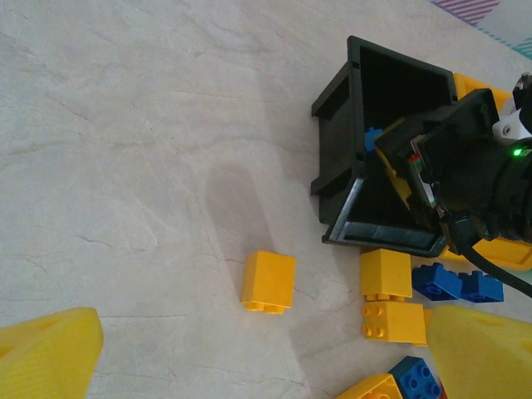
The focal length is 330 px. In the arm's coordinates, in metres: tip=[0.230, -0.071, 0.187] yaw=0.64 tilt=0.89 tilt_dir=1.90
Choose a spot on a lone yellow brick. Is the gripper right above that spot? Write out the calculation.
Lone yellow brick: at (269, 281)
Going straight down, the gripper lands at: (181, 328)
Offset right in the picture ≈ 0.057 m
Offset up in the picture ≈ 0.033 m
Picture right, in the arm's axes = (cos(yaw), sin(yaw)) = (cos(0.64), sin(0.64)) = (0.802, 0.597)
Picture up, in the arm's axes = (-sin(yaw), cos(yaw)) = (-0.597, 0.802)
Move = offset right · picture right + offset up · picture up = 0.057 · (0.802, 0.597) + 0.033 · (-0.597, 0.802) = (0.026, 0.060) m
New position = tip + move = (0.230, -0.071) + (0.026, 0.060) = (0.256, -0.011) m
Distance to move = √(0.026² + 0.060²) = 0.065 m
Lined up (within 0.02 m)? 0.065 ≥ 0.02, so no
